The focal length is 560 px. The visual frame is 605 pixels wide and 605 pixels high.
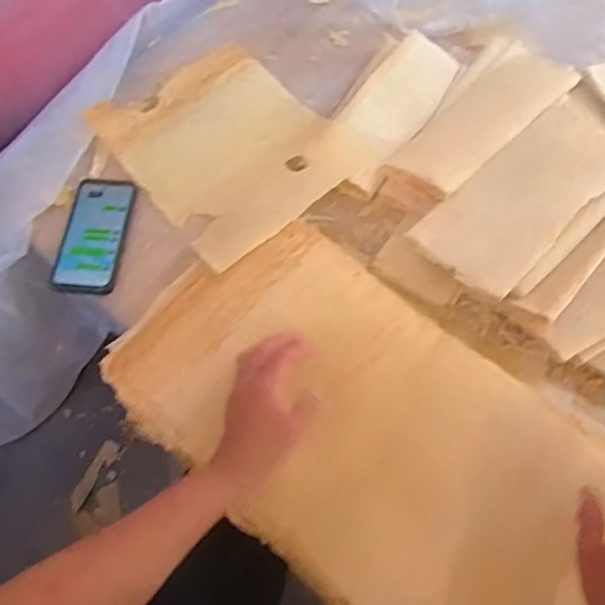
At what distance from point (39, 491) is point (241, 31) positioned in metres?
0.922

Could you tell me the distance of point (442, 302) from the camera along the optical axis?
671 mm

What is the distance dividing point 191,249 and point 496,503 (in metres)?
0.446

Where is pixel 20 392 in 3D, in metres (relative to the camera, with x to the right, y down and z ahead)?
(-0.382, 0.122, 0.762)

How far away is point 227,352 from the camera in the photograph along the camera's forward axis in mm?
618

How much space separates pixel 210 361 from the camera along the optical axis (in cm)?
61.2

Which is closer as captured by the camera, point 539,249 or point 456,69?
point 539,249

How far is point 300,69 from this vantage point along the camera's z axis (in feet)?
2.816

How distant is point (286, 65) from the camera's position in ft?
2.821

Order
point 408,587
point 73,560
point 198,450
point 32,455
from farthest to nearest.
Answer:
point 32,455 → point 198,450 → point 408,587 → point 73,560

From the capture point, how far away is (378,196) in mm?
742

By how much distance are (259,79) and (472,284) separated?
0.439 metres

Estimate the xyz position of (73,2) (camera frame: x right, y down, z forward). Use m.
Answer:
(-0.320, -0.419, 0.784)

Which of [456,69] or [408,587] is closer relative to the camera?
[408,587]

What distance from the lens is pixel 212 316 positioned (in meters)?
0.632

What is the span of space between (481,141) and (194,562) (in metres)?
0.602

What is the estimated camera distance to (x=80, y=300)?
0.784 meters

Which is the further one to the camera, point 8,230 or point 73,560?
point 8,230

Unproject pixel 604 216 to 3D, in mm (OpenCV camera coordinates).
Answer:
(363, -103, 676)

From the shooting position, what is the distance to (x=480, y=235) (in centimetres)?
66.0

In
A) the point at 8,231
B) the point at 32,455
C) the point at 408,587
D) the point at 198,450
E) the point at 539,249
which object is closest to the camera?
the point at 408,587

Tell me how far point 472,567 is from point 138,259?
0.513m

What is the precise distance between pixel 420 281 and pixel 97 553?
0.443m
